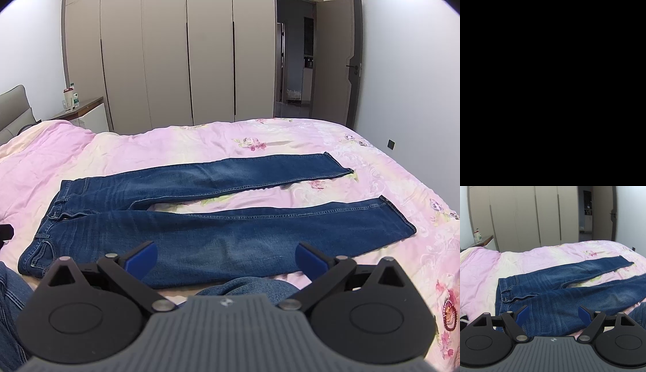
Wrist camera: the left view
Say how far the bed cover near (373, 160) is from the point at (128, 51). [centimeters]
212.4 cm
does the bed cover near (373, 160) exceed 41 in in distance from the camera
no
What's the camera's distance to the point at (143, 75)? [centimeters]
Depth: 170.2 cm.
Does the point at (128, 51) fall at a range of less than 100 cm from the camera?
no
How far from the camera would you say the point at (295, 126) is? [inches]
Roughly 39.8 in from the viewpoint.
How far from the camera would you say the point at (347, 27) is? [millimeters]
Estimated at 1638 mm.
